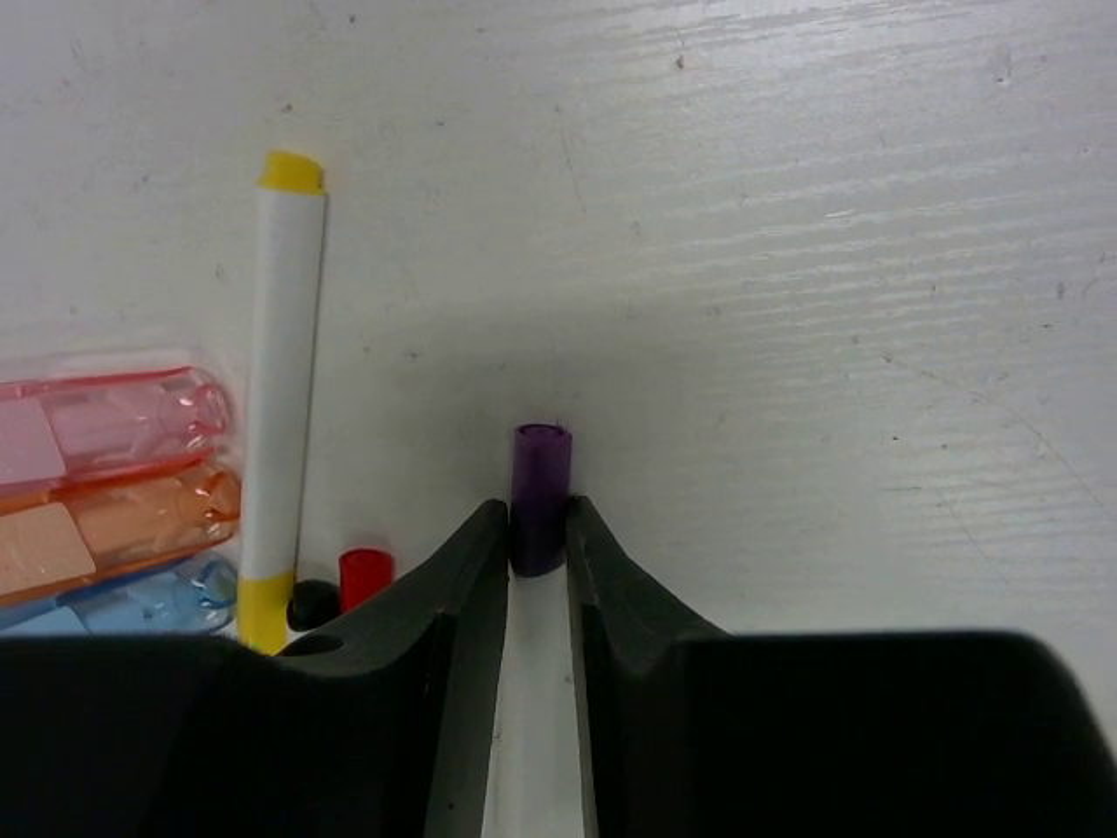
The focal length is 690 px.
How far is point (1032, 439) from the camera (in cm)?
13.0
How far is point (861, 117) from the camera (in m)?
0.12
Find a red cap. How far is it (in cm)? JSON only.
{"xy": [363, 573], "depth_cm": 15.6}
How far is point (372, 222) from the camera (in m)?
0.14
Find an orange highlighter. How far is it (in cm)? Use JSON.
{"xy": [114, 526], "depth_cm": 15.5}
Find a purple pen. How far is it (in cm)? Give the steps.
Pixel: (543, 468)
Opposite edges: (536, 577), (543, 425)
Apparent size = √((543 − 536)² + (577 − 425)²) = 152 px
True size ≈ 3.3 cm
Distance from the camera = focal length × true size / apparent size = 690 × 3.3 / 152 = 15.0 cm
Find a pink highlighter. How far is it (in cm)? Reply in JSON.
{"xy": [105, 421], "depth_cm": 14.6}
